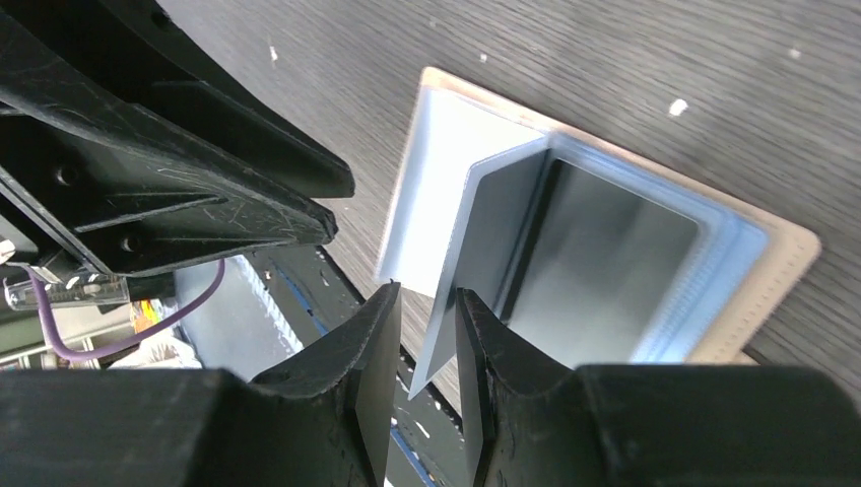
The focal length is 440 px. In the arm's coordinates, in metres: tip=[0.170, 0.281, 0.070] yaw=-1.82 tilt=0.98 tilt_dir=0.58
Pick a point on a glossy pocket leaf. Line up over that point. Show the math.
Glossy pocket leaf: at (477, 233)
Going straight down, the gripper lands at: (495, 270)
Offset right in the picture ~ 0.008 m (measured in the arm's xy plane; from this camera angle, the point appears left of the landing spot)
Offset up in the picture ~ 0.020 m
Picture right, in the arm's axes = (cos(yaw), sin(yaw)) = (cos(-1.82), sin(-1.82)) = (-0.247, -0.969)
Picture up, in the arm's axes = (-sin(yaw), cos(yaw)) = (0.969, -0.247)
Move = offset right * picture right + offset up * picture up = 0.008 * (-0.247, -0.969) + 0.020 * (0.969, -0.247) = (0.017, -0.013) m
New position = tip + move = (0.170, 0.281) + (0.017, -0.013) = (0.187, 0.268) m
Distance to move = sqrt(0.017**2 + (-0.013)**2) = 0.021 m
Lined up before the move (within 0.02 m)? 0.021 >= 0.02, so no
